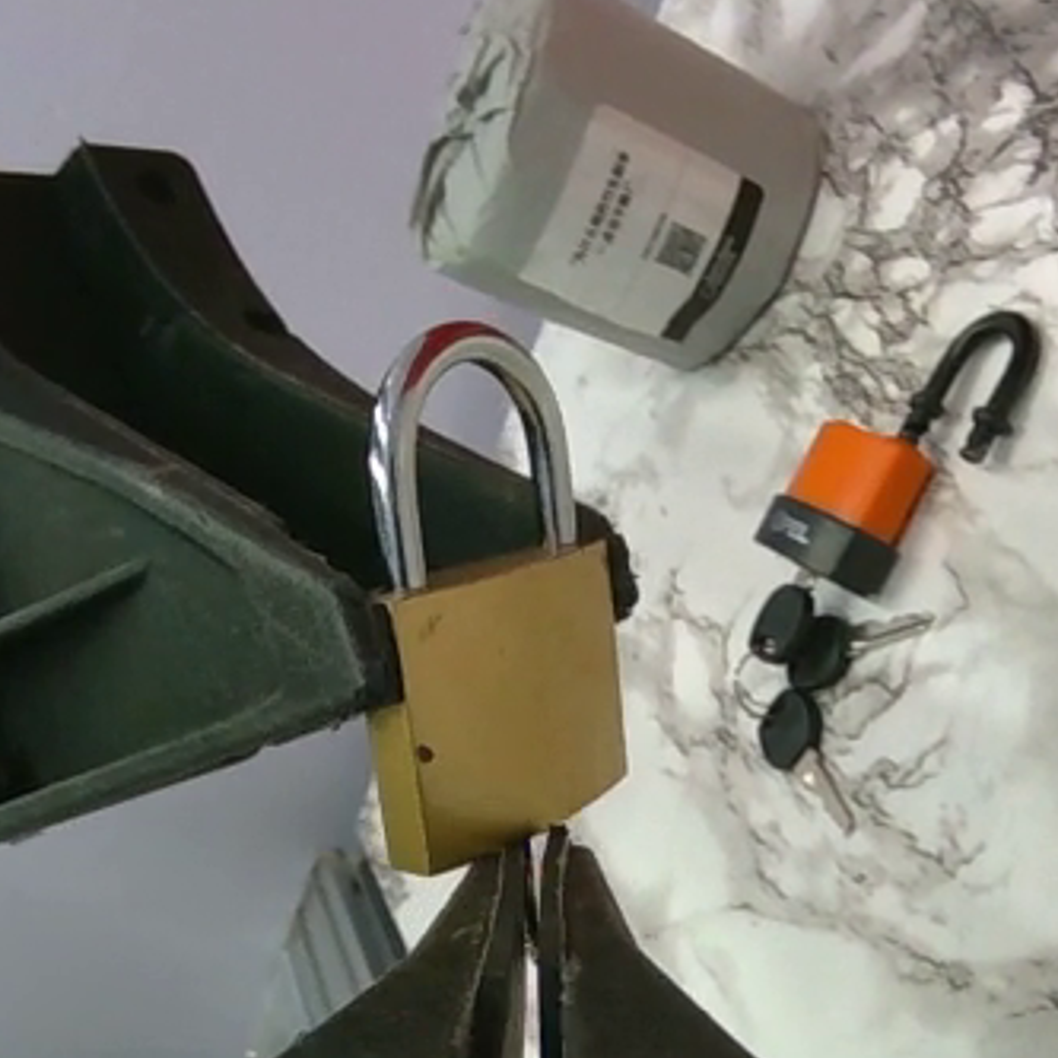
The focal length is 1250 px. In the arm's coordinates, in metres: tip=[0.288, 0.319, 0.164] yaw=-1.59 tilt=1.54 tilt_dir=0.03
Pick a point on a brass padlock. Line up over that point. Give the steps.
Brass padlock: pixel (500, 738)
Where the gripper would land: (538, 876)
Offset right in the picture ≈ 0.013 m (measured in the arm's xy plane; from this camera angle, the point appears left of the landing spot)
Offset up in the picture ≈ 0.008 m
Picture right, in the arm's axes = (cos(yaw), sin(yaw)) = (cos(-1.59), sin(-1.59)) = (-0.019, -1.000)
Picture up, in the arm's axes = (-sin(yaw), cos(yaw)) = (1.000, -0.019)
Move = offset right · picture right + offset up · picture up = 0.013 · (-0.019, -1.000) + 0.008 · (1.000, -0.019) = (0.008, -0.013) m
Goal = tip + move = (0.288, 0.319) + (0.008, -0.013) = (0.296, 0.306) m
Distance to move = √(0.008² + (-0.013)²) = 0.015 m
Lined up already (within 0.02 m)? 0.015 < 0.02, so yes
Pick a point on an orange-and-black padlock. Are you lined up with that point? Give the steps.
Orange-and-black padlock: pixel (840, 522)
Where the gripper would land: (538, 876)
Offset right in the picture ≈ -0.055 m (measured in the arm's xy plane; from this camera angle, the point appears right of the landing spot)
Offset up in the picture ≈ 0.170 m
Picture right, in the arm's axes = (cos(yaw), sin(yaw)) = (cos(-1.59), sin(-1.59)) = (-0.019, -1.000)
Picture up, in the arm's axes = (-sin(yaw), cos(yaw)) = (1.000, -0.019)
Move = offset right · picture right + offset up · picture up = -0.055 · (-0.019, -1.000) + 0.170 · (1.000, -0.019) = (0.171, 0.052) m
Goal = tip + move = (0.288, 0.319) + (0.171, 0.052) = (0.459, 0.371) m
Distance to move = √(0.171² + 0.052²) = 0.179 m
Lined up (within 0.02 m)? 0.179 ≥ 0.02, so no
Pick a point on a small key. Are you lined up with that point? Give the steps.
Small key: pixel (789, 735)
Where the gripper would land: (538, 876)
Offset right in the picture ≈ -0.107 m (measured in the arm's xy plane; from this camera angle, the point appears right of the landing spot)
Offset up in the picture ≈ 0.137 m
Picture right, in the arm's axes = (cos(yaw), sin(yaw)) = (cos(-1.59), sin(-1.59)) = (-0.019, -1.000)
Picture up, in the arm's axes = (-sin(yaw), cos(yaw)) = (1.000, -0.019)
Move = offset right · picture right + offset up · picture up = -0.107 · (-0.019, -1.000) + 0.137 · (1.000, -0.019) = (0.139, 0.104) m
Goal = tip + move = (0.288, 0.319) + (0.139, 0.104) = (0.427, 0.423) m
Distance to move = √(0.139² + 0.104²) = 0.174 m
Lined up (within 0.02 m)? 0.174 ≥ 0.02, so no
